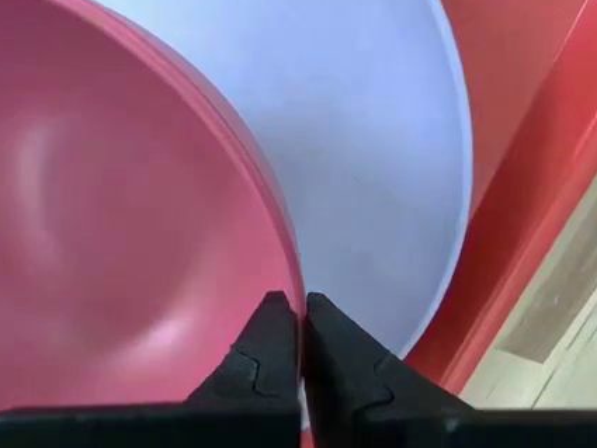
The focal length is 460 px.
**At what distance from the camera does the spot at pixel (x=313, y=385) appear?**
The spot at pixel (x=313, y=385) has a depth from the camera of 0.086 meters.

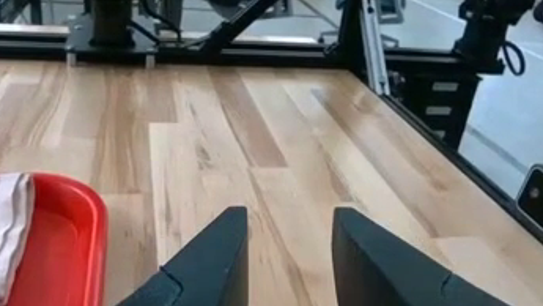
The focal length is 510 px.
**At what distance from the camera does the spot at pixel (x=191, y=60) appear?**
The spot at pixel (x=191, y=60) has a depth from the camera of 0.748 meters.

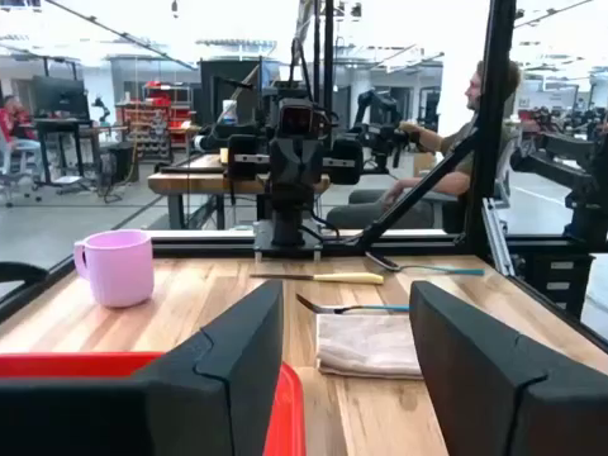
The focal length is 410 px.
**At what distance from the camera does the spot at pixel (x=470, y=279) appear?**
The spot at pixel (x=470, y=279) has a depth from the camera of 0.665 meters.

